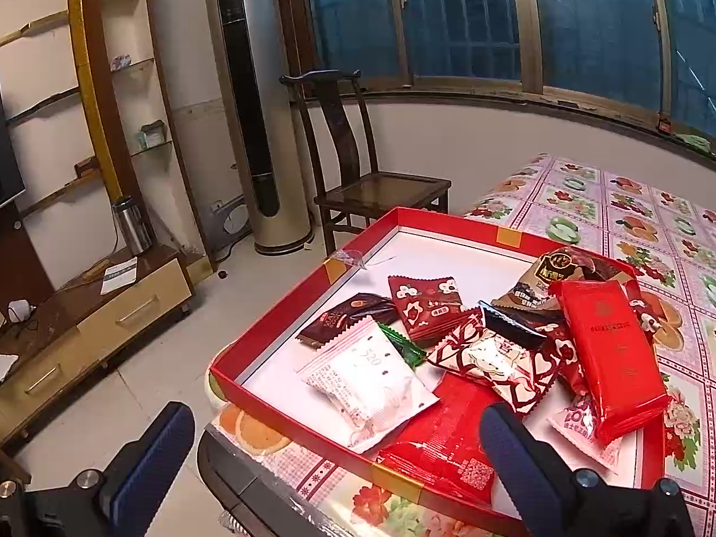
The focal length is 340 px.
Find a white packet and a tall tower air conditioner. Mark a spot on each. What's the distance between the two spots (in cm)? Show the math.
White packet: at (367, 382), depth: about 17.2 cm
Tall tower air conditioner: at (251, 116), depth: about 152.1 cm
Offset in the image plane: about 110.8 cm
Depth offset = 152.1 - 17.2 = 134.9 cm
Distance = sqrt(offset in the image plane^2 + depth offset^2) = sqrt(110.8^2 + 134.9^2) = 174.6 cm
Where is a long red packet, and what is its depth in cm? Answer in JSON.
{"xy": [611, 354], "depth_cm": 14.3}
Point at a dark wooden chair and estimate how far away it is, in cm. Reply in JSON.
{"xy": [367, 182], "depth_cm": 142.3}
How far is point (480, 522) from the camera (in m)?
0.122
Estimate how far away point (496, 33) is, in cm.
108.0
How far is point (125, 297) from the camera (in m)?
1.294
